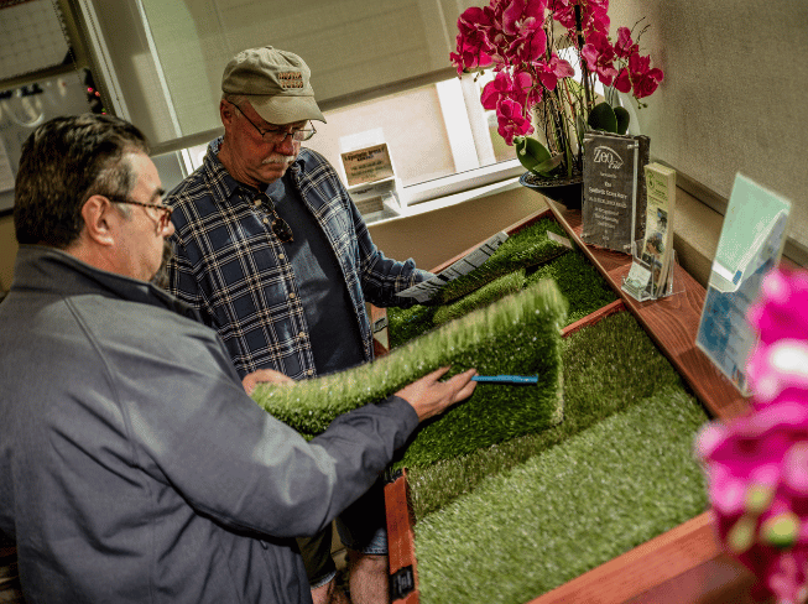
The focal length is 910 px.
1. bigger one? the artificial turf sample at (458,348) vs the informational placard at (740,276)
Return JSON.
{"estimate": "artificial turf sample"}
2. Looking at the tan baseball cap at (272,84), how wide is it? Use m. Return JSON.
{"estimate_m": 0.14}
3. Measure the artificial turf sample at (458,348) to the informational placard at (740,276), straight line. Use m. Return JSON.
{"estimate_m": 0.44}
4. Tell me the width of the brochure holder at (646,277) in the real world. Use m. Return JSON.
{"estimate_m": 0.11}
5. Which of the artificial turf sample at (458,348) and the wire-rimmed glasses at (280,131) is at the greater distance from the camera? Return JSON.
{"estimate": "wire-rimmed glasses"}
